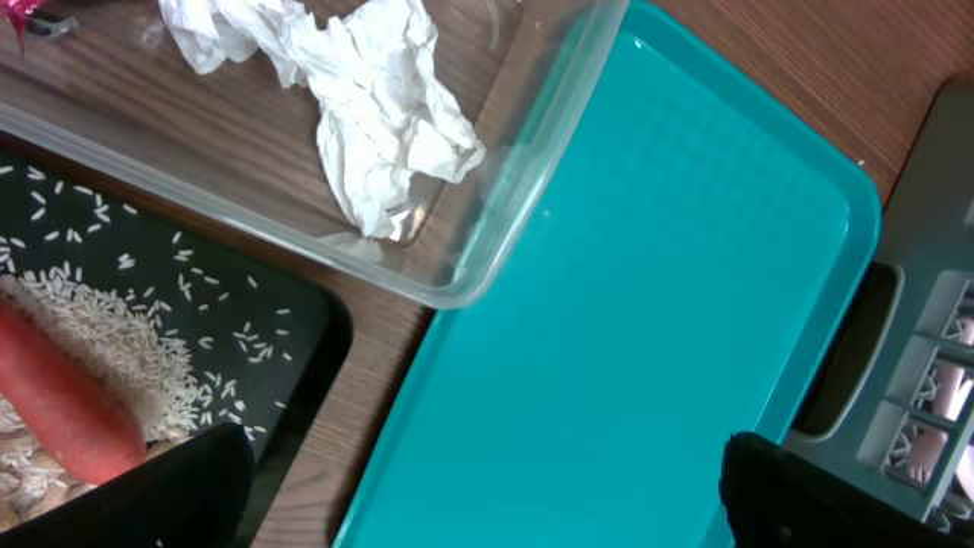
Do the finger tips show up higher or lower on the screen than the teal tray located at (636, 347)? lower
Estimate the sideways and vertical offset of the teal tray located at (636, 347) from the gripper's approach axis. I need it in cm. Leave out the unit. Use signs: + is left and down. [-10.4, 12.5]
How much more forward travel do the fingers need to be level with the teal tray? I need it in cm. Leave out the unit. 21.8
